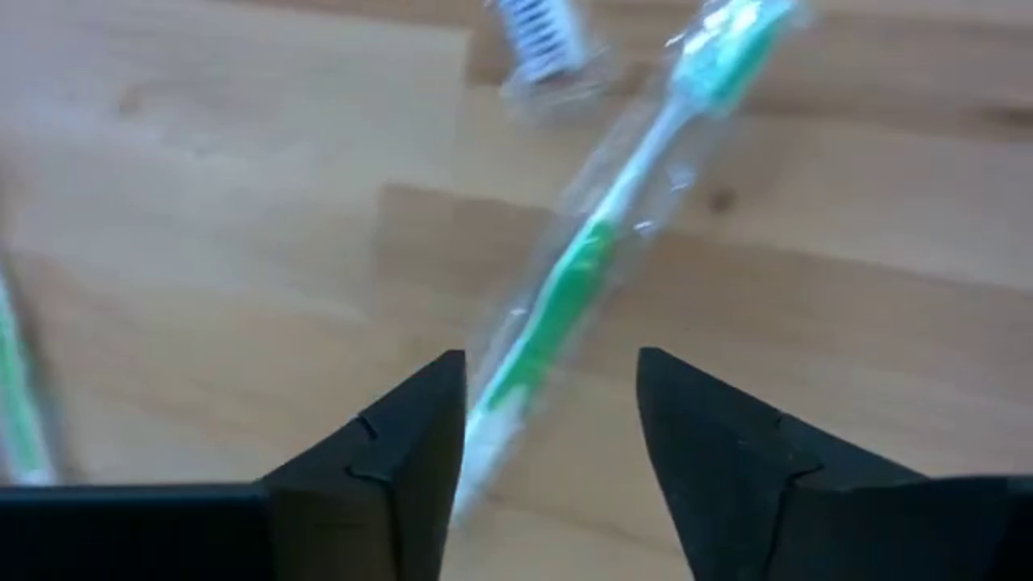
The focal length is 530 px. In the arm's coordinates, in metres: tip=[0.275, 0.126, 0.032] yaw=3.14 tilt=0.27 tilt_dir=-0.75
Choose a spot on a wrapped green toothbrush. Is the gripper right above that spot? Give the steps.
Wrapped green toothbrush: at (564, 307)
Spot straight below the gripper: (580, 326)
Offset right in the picture ≈ -0.004 m
Offset up in the picture ≈ 0.006 m
Picture right, in the arm's axes = (cos(yaw), sin(yaw)) = (cos(3.14), sin(3.14)) = (-1.000, 0.002)
Picture up, in the arm's axes = (-sin(yaw), cos(yaw)) = (-0.002, -1.000)
Move = offset right * picture right + offset up * picture up = -0.004 * (-1.000, 0.002) + 0.006 * (-0.002, -1.000) = (0.004, -0.006) m
New position = tip + move = (0.275, 0.126) + (0.004, -0.006) = (0.279, 0.120) m
Distance to move = sqrt(0.004^2 + (-0.006)^2) = 0.007 m
Lined up (within 0.02 m)? 0.007 < 0.02, so yes
